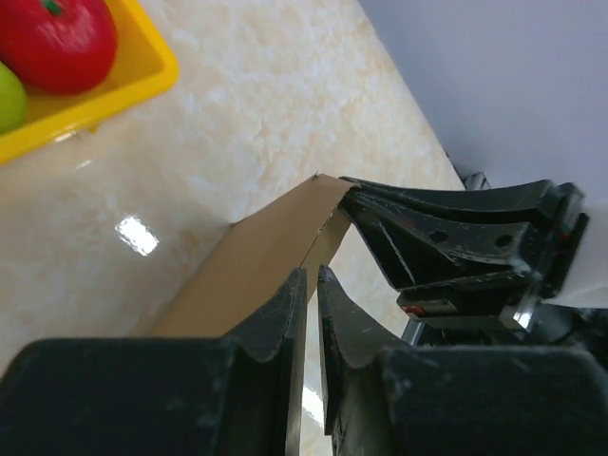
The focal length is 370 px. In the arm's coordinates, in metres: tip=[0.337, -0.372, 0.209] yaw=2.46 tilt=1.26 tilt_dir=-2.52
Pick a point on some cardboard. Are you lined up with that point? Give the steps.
Cardboard: pixel (298, 232)
Spot straight below the gripper: (161, 306)
Error right in the image ≈ 0.025 m
Error up in the image ≈ 0.032 m
Image right, in the arm's axes = (cos(yaw), sin(yaw)) = (cos(2.46), sin(2.46)) = (-0.777, 0.630)
Image up, in the arm's axes = (-sin(yaw), cos(yaw)) = (-0.630, -0.777)
Move = error right * image right + error up * image up = 0.025 * (-0.777, 0.630) + 0.032 * (-0.630, -0.777) = (-0.040, -0.009) m
Goal = tip + move = (0.337, -0.372) + (-0.040, -0.009) = (0.297, -0.381) m
Distance to move = sqrt((-0.040)^2 + (-0.009)^2) = 0.041 m
Lined up (within 0.02 m)? 0.041 >= 0.02, so no
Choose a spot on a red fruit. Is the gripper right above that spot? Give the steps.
Red fruit: pixel (58, 43)
Spot straight below the gripper: (161, 306)
Error right in the image ≈ -0.099 m
Error up in the image ≈ 0.138 m
Image right, in the arm's axes = (cos(yaw), sin(yaw)) = (cos(2.46), sin(2.46)) = (-0.777, 0.630)
Image up, in the arm's axes = (-sin(yaw), cos(yaw)) = (-0.630, -0.777)
Move = error right * image right + error up * image up = -0.099 * (-0.777, 0.630) + 0.138 * (-0.630, -0.777) = (-0.010, -0.170) m
Goal = tip + move = (0.337, -0.372) + (-0.010, -0.170) = (0.327, -0.542) m
Distance to move = sqrt((-0.010)^2 + (-0.170)^2) = 0.170 m
Lined up (within 0.02 m)? 0.170 >= 0.02, so no
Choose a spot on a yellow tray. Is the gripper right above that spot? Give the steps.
Yellow tray: pixel (144, 70)
Spot straight below the gripper: (161, 306)
Error right in the image ≈ -0.048 m
Error up in the image ≈ 0.158 m
Image right, in the arm's axes = (cos(yaw), sin(yaw)) = (cos(2.46), sin(2.46)) = (-0.777, 0.630)
Image up, in the arm's axes = (-sin(yaw), cos(yaw)) = (-0.630, -0.777)
Move = error right * image right + error up * image up = -0.048 * (-0.777, 0.630) + 0.158 * (-0.630, -0.777) = (-0.062, -0.153) m
Goal = tip + move = (0.337, -0.372) + (-0.062, -0.153) = (0.275, -0.525) m
Distance to move = sqrt((-0.062)^2 + (-0.153)^2) = 0.165 m
Lined up (within 0.02 m)? 0.165 >= 0.02, so no
